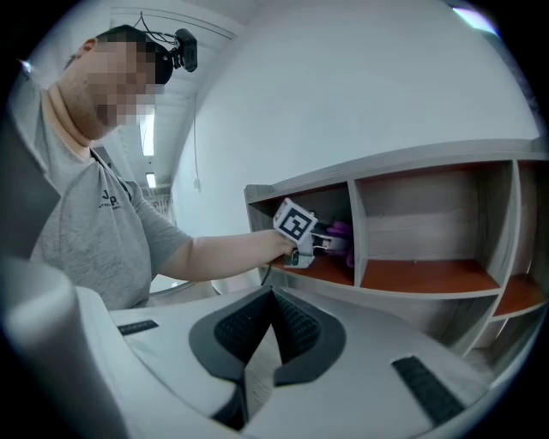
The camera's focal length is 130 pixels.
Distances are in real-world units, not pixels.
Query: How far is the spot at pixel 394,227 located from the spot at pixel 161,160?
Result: ~3788 mm
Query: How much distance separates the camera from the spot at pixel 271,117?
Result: ~459 mm
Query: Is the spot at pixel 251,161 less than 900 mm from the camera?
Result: yes
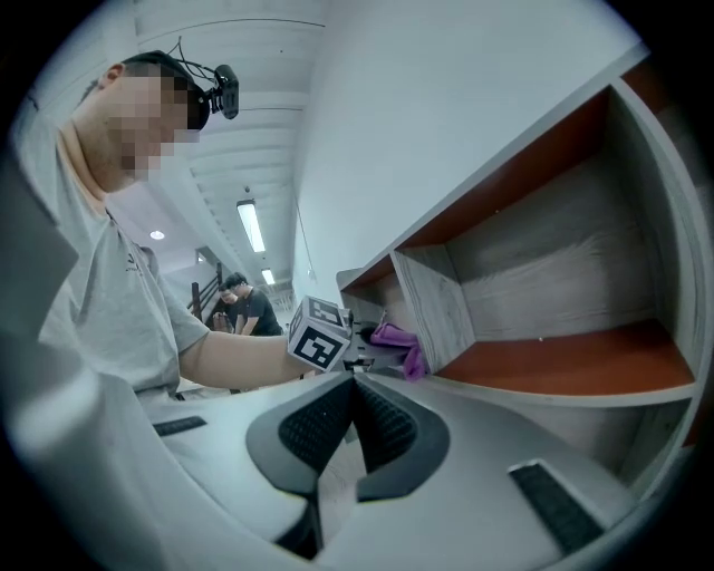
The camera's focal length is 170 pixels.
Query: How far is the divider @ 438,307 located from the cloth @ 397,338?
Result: ~84 mm
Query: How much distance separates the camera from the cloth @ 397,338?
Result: ~256 mm
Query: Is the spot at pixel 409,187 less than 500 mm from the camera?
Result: yes
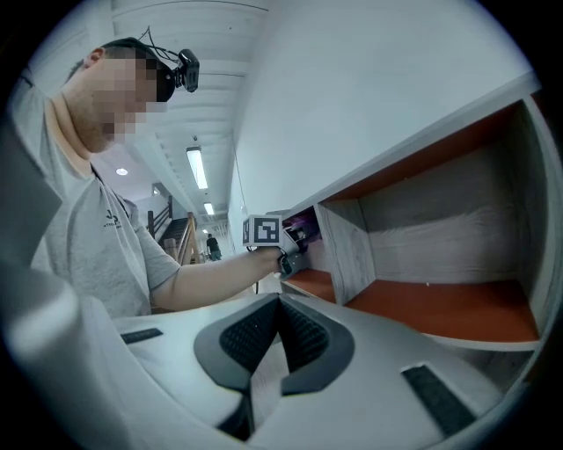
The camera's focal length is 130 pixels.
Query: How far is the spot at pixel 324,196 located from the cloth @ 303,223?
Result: ~120 mm
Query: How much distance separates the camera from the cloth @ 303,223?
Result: ~328 mm
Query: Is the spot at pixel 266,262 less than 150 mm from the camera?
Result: no
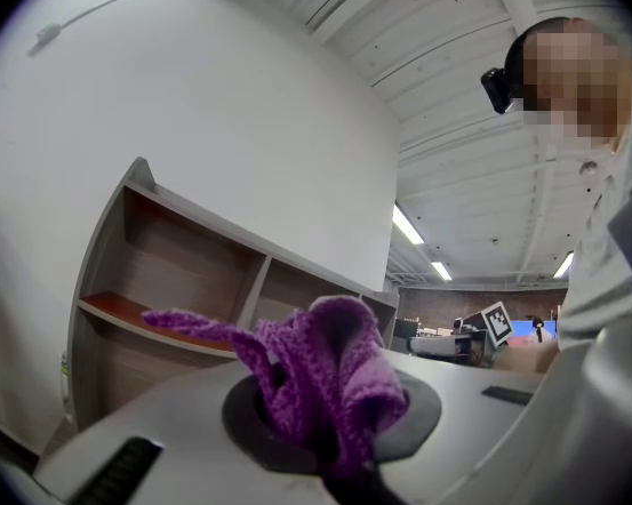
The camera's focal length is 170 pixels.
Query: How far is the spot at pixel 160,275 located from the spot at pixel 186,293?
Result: ~73 mm
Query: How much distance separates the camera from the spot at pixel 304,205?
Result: ~603 mm
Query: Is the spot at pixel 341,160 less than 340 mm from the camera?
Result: no
